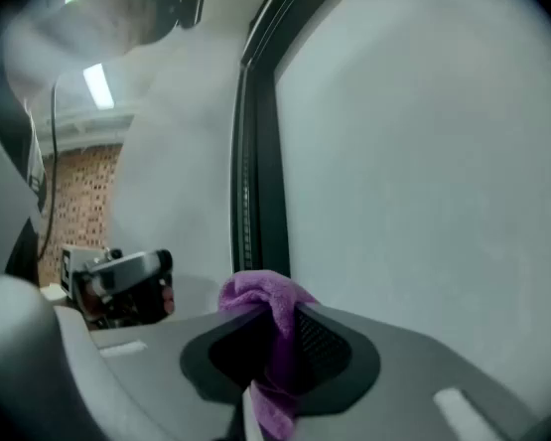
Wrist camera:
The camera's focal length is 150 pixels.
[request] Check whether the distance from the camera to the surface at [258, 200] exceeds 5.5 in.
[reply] yep
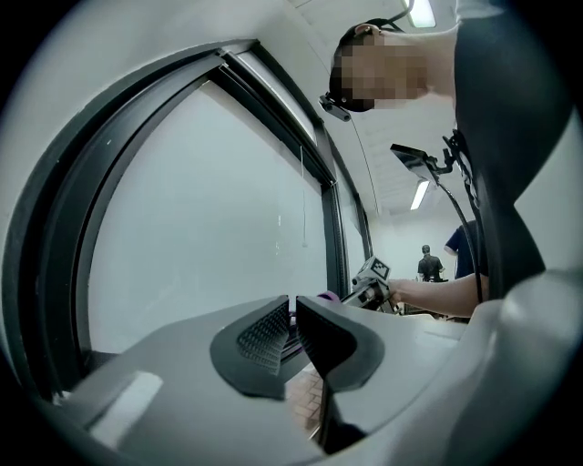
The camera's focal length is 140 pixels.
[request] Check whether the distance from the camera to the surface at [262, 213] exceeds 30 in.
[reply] nope
